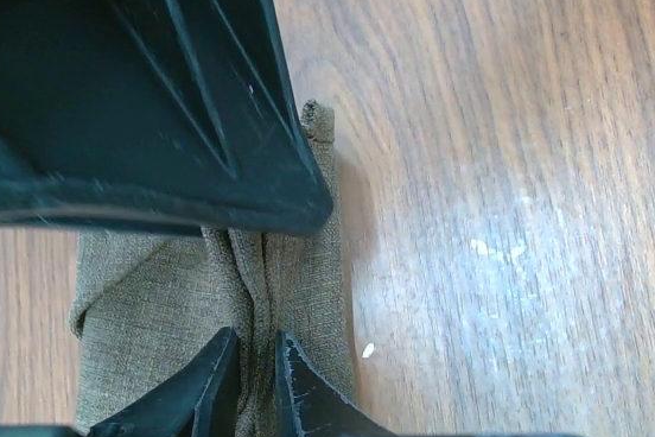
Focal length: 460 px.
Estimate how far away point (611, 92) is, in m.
0.16
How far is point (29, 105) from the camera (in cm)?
6.7
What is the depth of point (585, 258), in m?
0.15
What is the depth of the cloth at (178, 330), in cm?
17.4
